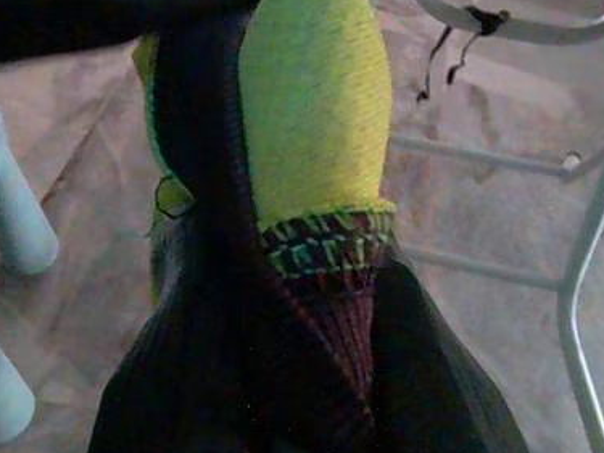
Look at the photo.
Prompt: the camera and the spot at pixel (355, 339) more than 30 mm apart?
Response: yes

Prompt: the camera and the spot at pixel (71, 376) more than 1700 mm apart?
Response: no

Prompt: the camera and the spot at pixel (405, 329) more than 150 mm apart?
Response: no

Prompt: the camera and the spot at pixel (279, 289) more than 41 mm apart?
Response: yes

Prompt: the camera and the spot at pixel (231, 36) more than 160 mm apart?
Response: no

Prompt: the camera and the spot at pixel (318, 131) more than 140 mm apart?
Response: no

